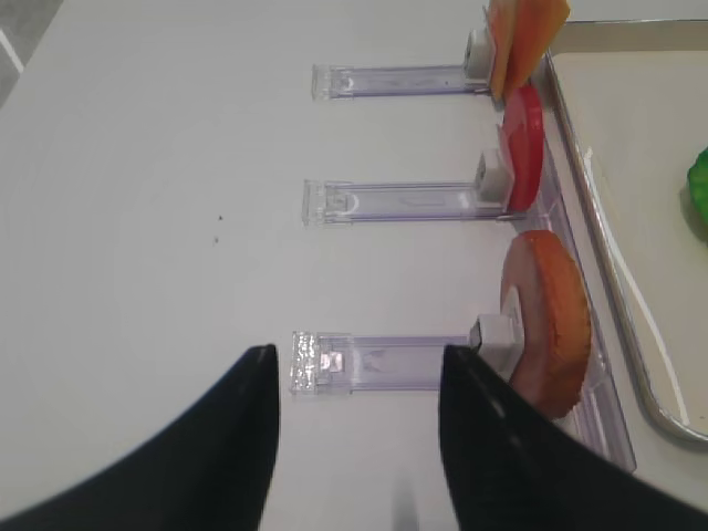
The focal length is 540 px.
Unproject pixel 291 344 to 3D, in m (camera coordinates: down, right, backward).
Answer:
(0.065, -0.040, -0.341)

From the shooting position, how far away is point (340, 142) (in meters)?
0.444

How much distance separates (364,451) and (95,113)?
0.373 m

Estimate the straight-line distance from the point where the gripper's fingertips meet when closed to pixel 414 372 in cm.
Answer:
21.4

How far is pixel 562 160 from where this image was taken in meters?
0.420

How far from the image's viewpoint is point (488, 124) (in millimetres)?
447

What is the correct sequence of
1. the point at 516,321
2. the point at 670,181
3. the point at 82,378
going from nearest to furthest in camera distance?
the point at 516,321
the point at 82,378
the point at 670,181

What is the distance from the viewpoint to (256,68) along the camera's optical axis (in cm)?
50.7

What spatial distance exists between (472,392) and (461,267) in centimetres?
28.0

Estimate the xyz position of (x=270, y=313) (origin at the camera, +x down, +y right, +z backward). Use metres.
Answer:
(0.048, -0.055, -0.354)

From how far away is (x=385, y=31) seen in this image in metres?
0.528

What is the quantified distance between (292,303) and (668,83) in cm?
36.5

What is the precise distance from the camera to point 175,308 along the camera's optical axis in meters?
0.360

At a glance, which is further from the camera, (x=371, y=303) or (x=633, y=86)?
(x=633, y=86)

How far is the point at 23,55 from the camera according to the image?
539 millimetres

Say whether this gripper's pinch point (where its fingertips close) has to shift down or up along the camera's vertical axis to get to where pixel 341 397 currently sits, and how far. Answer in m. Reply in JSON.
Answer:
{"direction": "down", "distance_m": 0.065}

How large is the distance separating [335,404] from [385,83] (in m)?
0.291

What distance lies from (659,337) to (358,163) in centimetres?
23.9

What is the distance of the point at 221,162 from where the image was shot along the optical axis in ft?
1.435

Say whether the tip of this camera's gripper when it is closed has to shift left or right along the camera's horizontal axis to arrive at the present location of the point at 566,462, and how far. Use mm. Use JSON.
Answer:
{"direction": "right", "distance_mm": 27}

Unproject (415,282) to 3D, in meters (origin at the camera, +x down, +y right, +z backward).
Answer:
(0.028, 0.040, -0.363)

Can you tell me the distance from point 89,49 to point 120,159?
0.561 feet

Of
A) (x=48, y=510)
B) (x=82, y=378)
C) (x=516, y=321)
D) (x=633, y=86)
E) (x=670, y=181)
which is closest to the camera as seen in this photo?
(x=48, y=510)

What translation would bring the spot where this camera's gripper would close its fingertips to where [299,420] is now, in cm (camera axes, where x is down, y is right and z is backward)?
(7.6, -3.3, -19.1)

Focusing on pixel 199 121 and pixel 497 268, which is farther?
pixel 199 121

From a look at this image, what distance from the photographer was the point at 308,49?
1.705 ft

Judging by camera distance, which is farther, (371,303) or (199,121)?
(199,121)
